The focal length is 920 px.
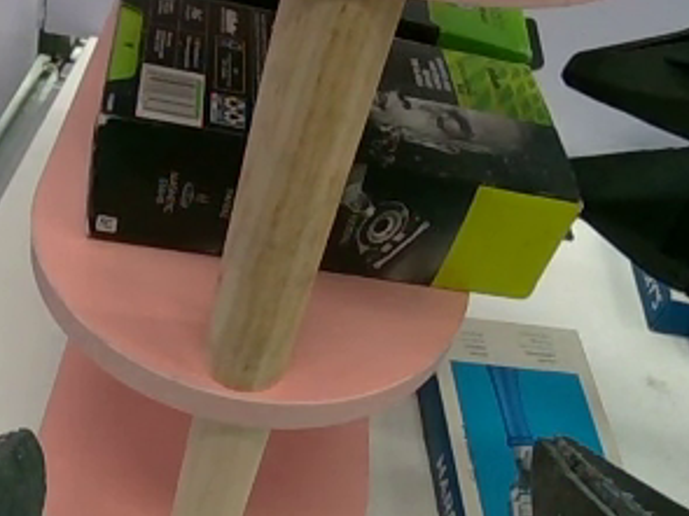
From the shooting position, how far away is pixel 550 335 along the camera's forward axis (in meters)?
0.621

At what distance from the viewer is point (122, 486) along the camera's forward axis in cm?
45.9

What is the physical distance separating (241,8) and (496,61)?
113 millimetres

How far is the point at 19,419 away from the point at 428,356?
27.4 cm

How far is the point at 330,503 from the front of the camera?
1.594ft

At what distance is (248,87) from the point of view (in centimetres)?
34.9

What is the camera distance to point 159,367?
0.310m

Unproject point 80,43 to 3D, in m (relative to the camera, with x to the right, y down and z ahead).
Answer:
(-0.233, -0.188, 0.823)

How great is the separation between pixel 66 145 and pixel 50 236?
5.8cm

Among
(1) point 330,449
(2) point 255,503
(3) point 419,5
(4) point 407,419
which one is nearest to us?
(3) point 419,5

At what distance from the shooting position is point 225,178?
33.8 cm

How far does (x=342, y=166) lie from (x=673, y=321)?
0.515m

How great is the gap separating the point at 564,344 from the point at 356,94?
0.419 m

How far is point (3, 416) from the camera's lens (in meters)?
0.507

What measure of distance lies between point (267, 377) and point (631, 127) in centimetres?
61.8

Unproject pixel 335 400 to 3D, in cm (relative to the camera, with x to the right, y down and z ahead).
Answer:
(-0.3, 5.0, 31.9)

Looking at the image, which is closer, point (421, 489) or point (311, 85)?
point (311, 85)

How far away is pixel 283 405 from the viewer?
31.3 centimetres

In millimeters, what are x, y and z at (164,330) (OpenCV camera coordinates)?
(-64, 26, 323)

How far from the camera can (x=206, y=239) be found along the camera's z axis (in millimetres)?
353

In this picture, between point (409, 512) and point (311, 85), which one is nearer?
point (311, 85)

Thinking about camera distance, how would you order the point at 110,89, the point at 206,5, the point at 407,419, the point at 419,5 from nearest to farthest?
1. the point at 110,89
2. the point at 206,5
3. the point at 419,5
4. the point at 407,419
